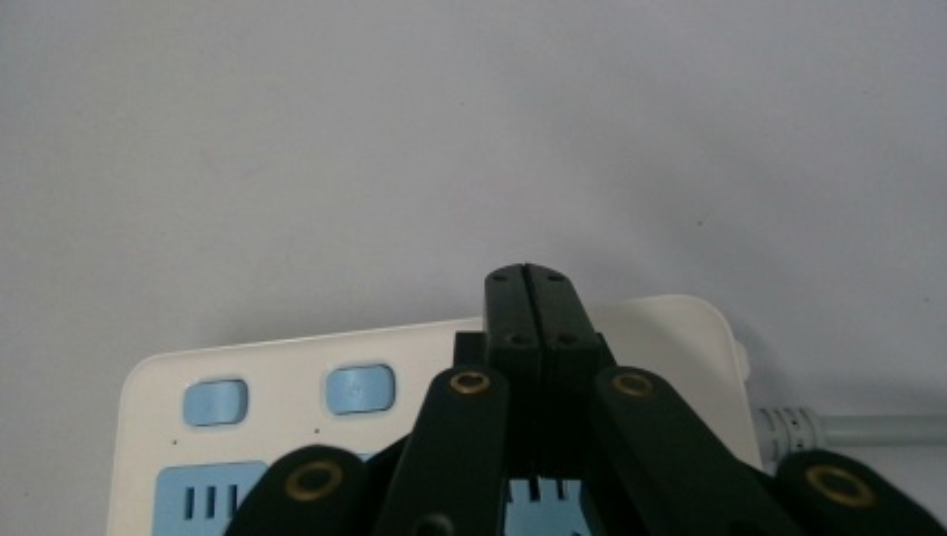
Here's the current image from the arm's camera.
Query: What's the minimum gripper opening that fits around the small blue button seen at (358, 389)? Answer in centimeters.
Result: The small blue button seen at (358, 389): about 1.1 cm.
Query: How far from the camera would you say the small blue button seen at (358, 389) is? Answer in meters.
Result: 0.124 m from the camera.
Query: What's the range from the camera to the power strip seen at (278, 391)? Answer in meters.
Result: That's 0.128 m.
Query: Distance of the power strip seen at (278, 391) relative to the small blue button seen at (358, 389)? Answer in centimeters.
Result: It's about 2.3 cm.
